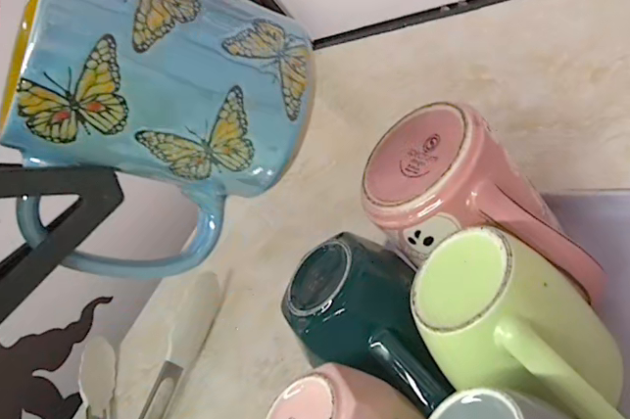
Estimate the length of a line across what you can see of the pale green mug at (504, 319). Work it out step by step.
True span ≈ 11.8 cm
Opposite edges: (415, 281), (622, 371)
Span in the image = √((622 - 415)² + (371 - 281)²) = 226 px
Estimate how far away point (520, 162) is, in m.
0.52
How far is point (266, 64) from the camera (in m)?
0.28
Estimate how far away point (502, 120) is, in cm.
57.0
